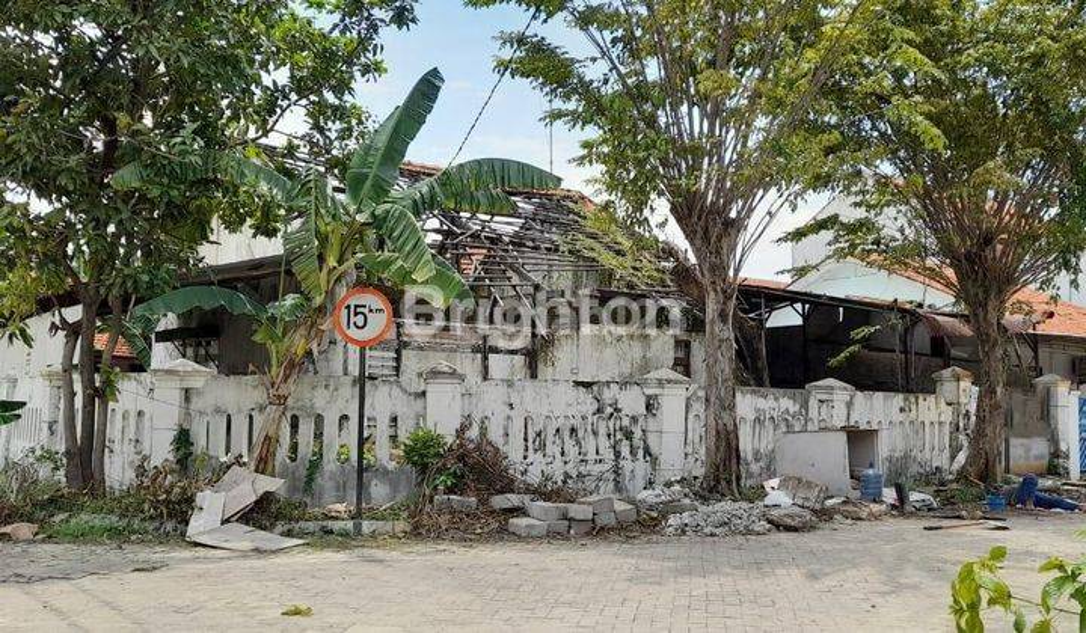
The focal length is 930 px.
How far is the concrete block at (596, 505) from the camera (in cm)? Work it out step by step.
Edges: (577, 502), (614, 501)
Physical size ≈ 39.2 cm
Size in the image = √((614 - 577)² + (502 - 501)²) = 37 px
Distance = focal length · physical size / size in the image = 930 · 39.2 / 37 = 985.3 cm
